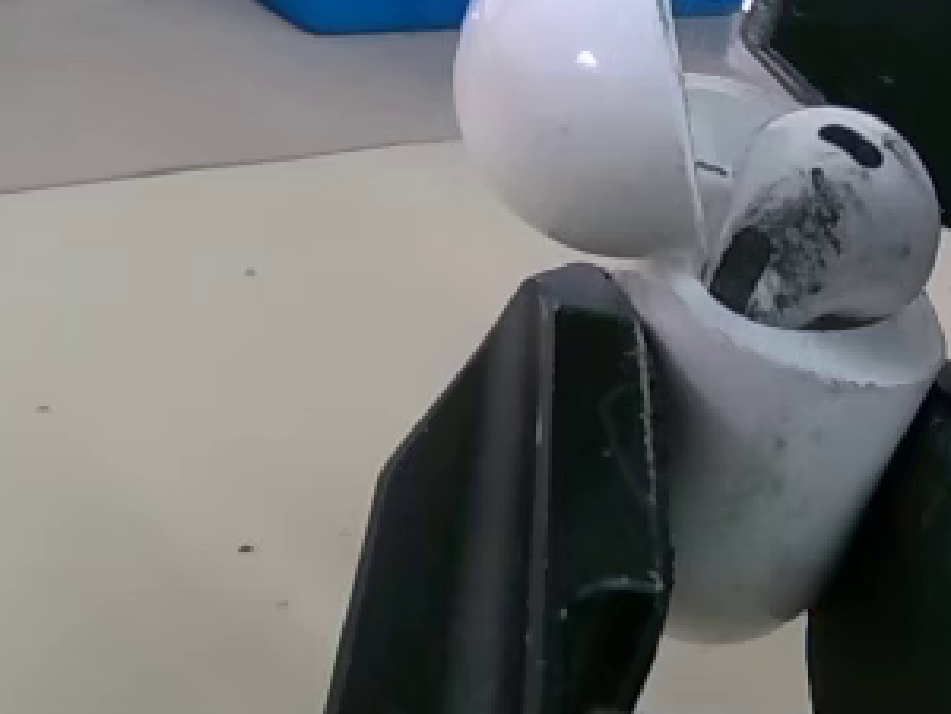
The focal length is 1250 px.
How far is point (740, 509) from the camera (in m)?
0.074
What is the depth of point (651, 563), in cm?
6.1
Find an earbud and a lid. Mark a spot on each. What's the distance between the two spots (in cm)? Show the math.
Earbud: at (832, 223), depth ≈ 7.4 cm
Lid: at (572, 112), depth ≈ 7.0 cm
Gap across the image ≈ 1.6 cm
Depth gap = 7.4 − 7.0 = 0.4 cm
Distance = √(gap across the image² + depth gap²) = √(1.6² + 0.4²) = 1.6 cm
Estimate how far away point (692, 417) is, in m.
0.073
